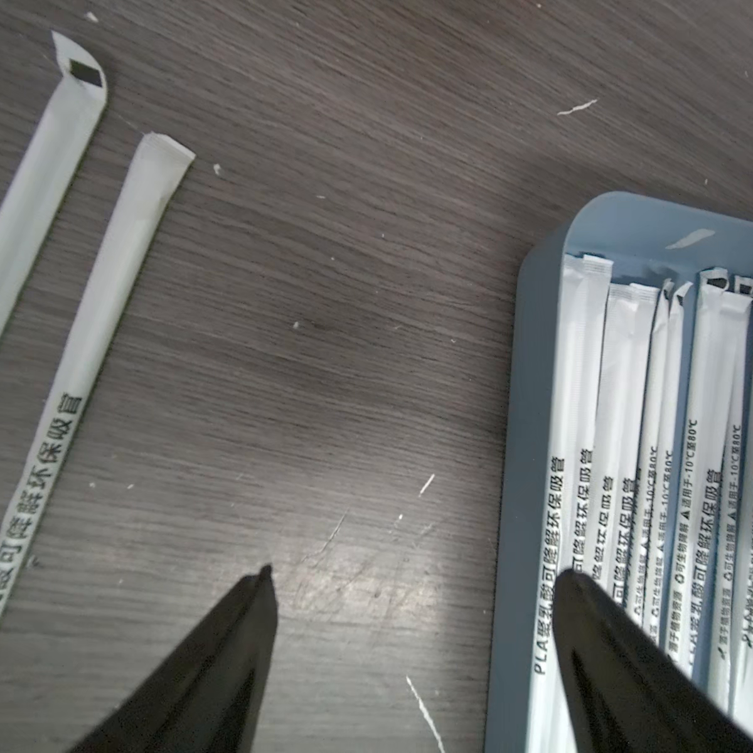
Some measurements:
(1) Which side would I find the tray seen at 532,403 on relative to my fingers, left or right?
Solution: Right, as far as I can tell.
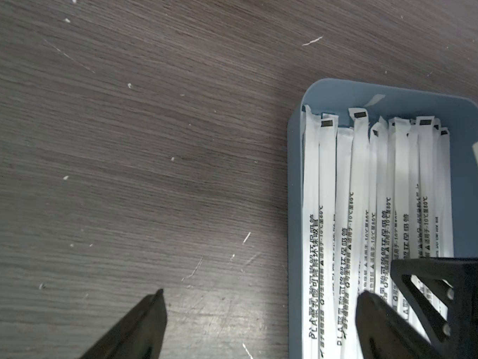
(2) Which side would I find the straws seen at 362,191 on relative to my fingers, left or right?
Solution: Right, as far as I can tell.
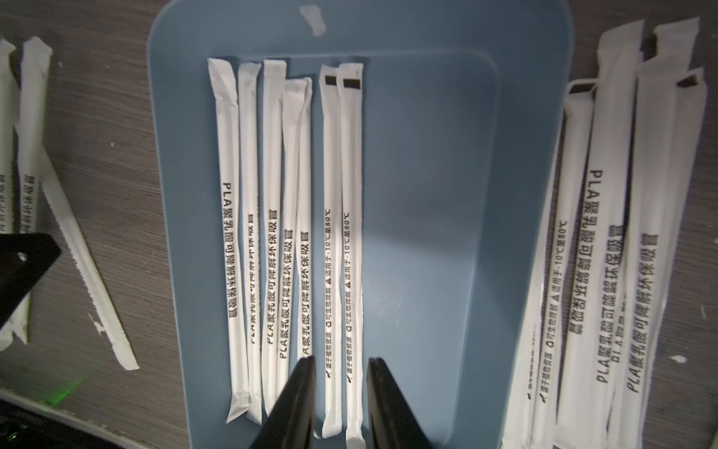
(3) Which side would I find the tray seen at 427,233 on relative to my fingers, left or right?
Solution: Right, as far as I can tell.
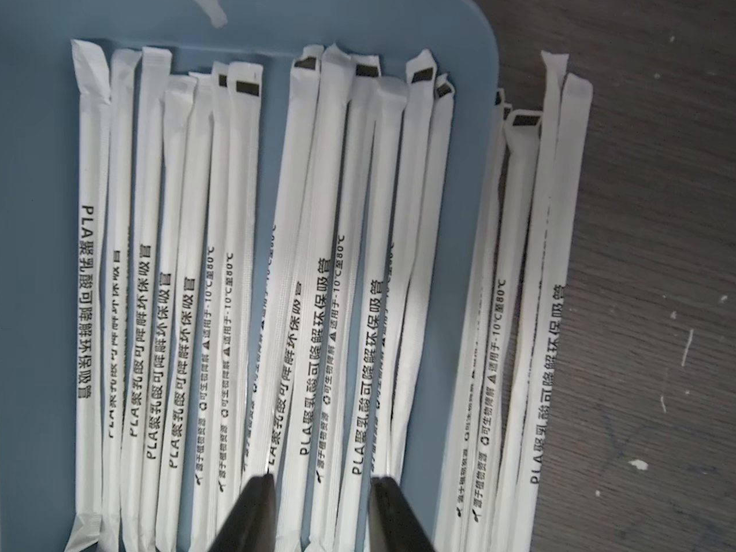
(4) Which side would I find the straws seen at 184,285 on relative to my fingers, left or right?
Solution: Left, as far as I can tell.
